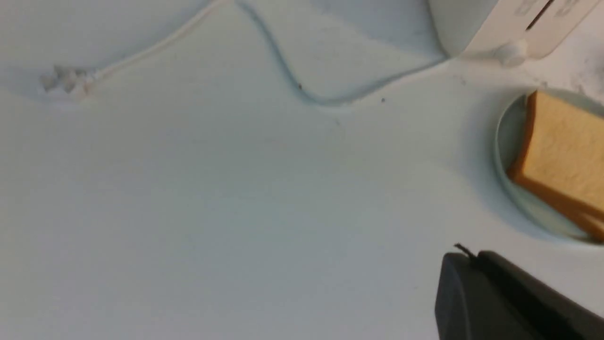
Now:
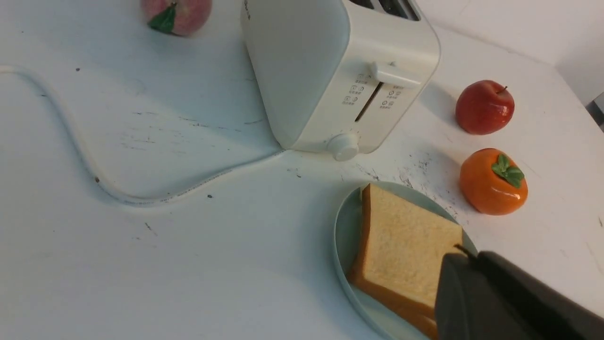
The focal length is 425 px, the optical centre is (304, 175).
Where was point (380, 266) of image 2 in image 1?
[540, 166]
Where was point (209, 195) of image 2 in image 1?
[383, 99]
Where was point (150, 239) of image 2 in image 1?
[340, 134]
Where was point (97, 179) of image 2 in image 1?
[300, 86]
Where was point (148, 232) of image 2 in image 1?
[338, 128]
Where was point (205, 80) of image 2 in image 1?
out of view
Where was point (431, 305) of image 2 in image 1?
[589, 203]
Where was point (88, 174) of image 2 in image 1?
[294, 82]
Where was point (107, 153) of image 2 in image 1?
[305, 65]
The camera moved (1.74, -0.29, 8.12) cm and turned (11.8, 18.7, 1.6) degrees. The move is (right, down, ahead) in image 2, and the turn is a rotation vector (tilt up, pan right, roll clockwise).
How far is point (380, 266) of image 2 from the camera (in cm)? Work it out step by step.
In image 1: (540, 166)
Lens distortion: small
With the camera's turn undone = (540, 166) rotated by (-11.8, -18.7, -1.6) degrees = (384, 247)
Parallax in y = 247 - 266 = -19 px
Pixels from centre = 247 - 175 = 72 px
Depth = (focal length · move down - pixels from centre · move ahead) / parallax = (425 · (-0.29) - 72 · 8.12) / (-19) = (-123.25 - 584.64) / (-19) = -707.89 / (-19) = 37.3 cm
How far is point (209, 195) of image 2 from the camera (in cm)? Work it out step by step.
In image 1: (383, 99)
Lens distortion: small
With the camera's turn undone = (383, 99) rotated by (-11.8, -18.7, -1.6) degrees = (241, 188)
Parallax in x = 241 - 209 = 32 px
Pixels from centre = 241 - 304 = -63 px
Depth = (focal length · move right - pixels from centre · move ahead) / parallax = (425 · 1.74 - (-63) · 8.12) / 32 = (739.5 - (-511.56)) / 32 = 1251.06 / 32 = 39.1 cm
